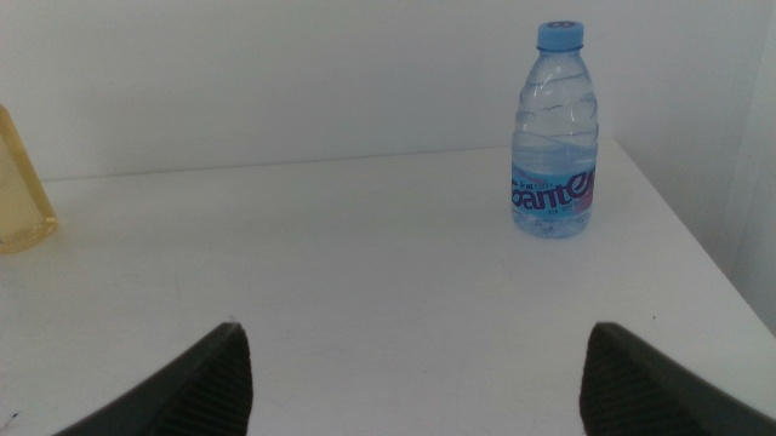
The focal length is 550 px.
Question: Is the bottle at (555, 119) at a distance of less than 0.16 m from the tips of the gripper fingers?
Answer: No

